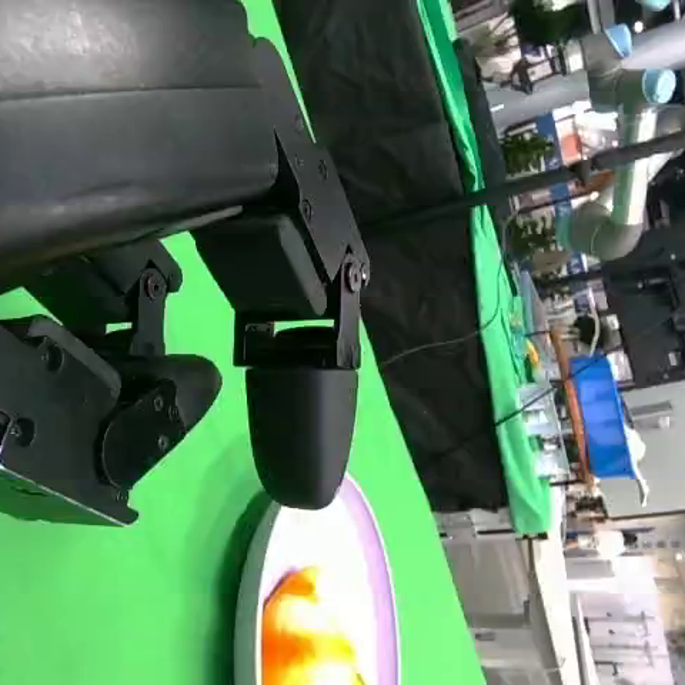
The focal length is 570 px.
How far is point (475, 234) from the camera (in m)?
0.931
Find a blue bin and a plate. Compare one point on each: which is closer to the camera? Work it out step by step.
Blue bin: pixel (592, 378), depth ≈ 112.2 cm
Plate: pixel (336, 538), depth ≈ 38.2 cm
Comparison: 38.2 < 112.2
Closer: plate
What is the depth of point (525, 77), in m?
1.482
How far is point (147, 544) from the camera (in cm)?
23.4
